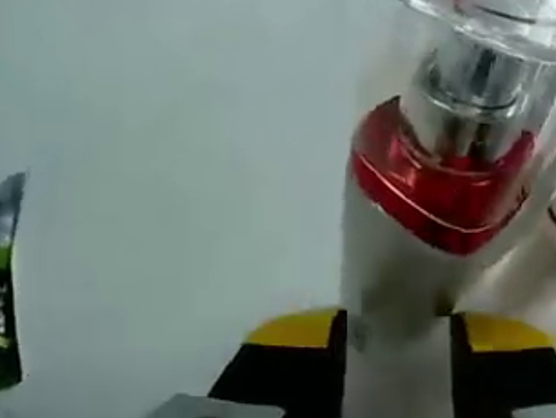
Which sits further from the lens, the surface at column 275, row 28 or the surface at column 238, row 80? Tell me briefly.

It's the surface at column 275, row 28.

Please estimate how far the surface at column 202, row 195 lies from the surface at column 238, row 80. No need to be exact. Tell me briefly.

Looks like 116 millimeters.

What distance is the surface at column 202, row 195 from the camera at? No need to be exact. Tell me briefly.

Around 234 millimeters.

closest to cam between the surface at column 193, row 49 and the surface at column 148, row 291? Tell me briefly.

The surface at column 148, row 291 is closest.

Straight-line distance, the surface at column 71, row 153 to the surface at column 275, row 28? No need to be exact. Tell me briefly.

Looks like 225 millimeters.

